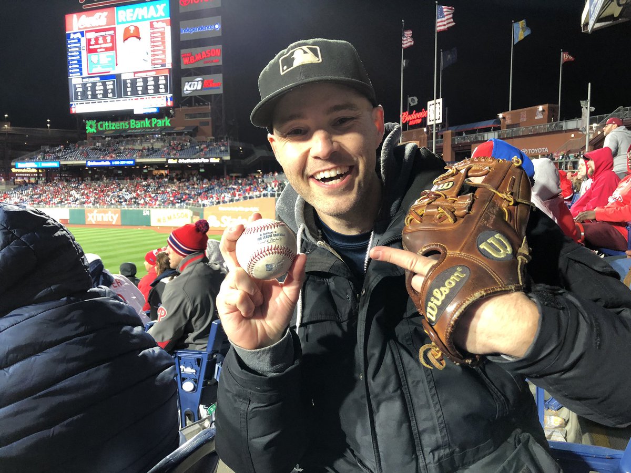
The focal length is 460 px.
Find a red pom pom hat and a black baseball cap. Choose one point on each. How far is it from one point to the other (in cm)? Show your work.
Red pom pom hat: at (189, 238), depth ≈ 187.5 cm
Black baseball cap: at (309, 72), depth ≈ 73.0 cm
Offset across the image ≈ 56.7 cm
Depth offset = 187.5 - 73.0 = 114.5 cm
Total distance = √(offset across the image² + depth offset²) = √(56.7² + 114.5²) = 127.8 cm
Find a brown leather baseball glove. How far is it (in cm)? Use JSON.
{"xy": [467, 245], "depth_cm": 52.3}
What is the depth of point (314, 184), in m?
0.78
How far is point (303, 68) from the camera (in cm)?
73.6
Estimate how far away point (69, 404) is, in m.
0.81
